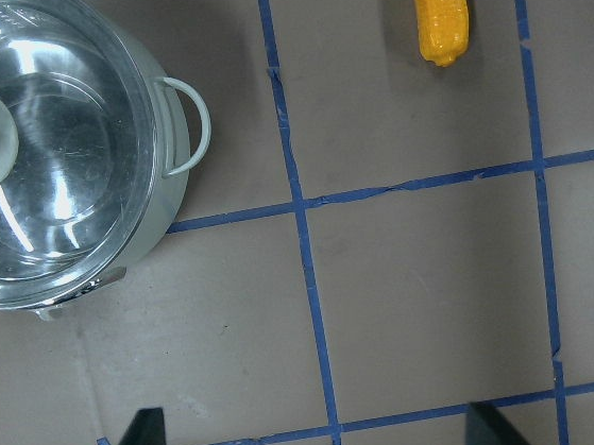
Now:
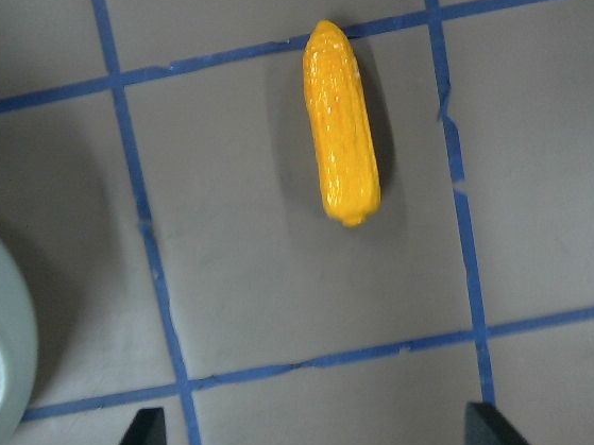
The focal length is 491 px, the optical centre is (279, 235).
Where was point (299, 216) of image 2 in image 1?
[397, 64]
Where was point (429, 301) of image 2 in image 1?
[499, 136]
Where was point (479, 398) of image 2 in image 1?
[537, 219]
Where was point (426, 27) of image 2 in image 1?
out of view
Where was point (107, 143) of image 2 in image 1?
[248, 3]
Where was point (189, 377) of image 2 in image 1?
[303, 197]
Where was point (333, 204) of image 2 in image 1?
[432, 43]
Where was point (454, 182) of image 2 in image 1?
[521, 39]
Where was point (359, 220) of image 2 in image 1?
[450, 59]
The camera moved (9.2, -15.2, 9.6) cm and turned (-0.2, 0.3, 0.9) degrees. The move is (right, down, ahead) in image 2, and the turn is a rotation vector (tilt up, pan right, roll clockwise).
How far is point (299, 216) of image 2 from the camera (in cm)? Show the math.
In image 1: (397, 64)
Lens distortion: small
Without the rotation = (397, 64) rotated by (0.2, -0.3, -0.9) degrees = (392, 60)
Shift in y = 60 - 216 = -156 px
Pixels from centre = 60 - 235 = -175 px
Depth = (focal length * move down - pixels from centre * move ahead) / shift = (491 * (-15.2) - (-175) * 9.6) / (-156) = (-7463.2 - (-1680)) / (-156) = -5783.2 / (-156) = 37.1 cm
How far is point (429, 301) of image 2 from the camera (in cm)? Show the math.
In image 1: (499, 136)
Lens distortion: small
Without the rotation = (499, 136) rotated by (0.2, -0.3, -0.9) degrees = (494, 131)
Shift in y = 131 - 301 = -170 px
Pixels from centre = 131 - 235 = -104 px
Depth = (focal length * move down - pixels from centre * move ahead) / shift = (491 * (-15.2) - (-104) * 9.6) / (-170) = (-7463.2 - (-998.4)) / (-170) = -6464.8 / (-170) = 38.0 cm
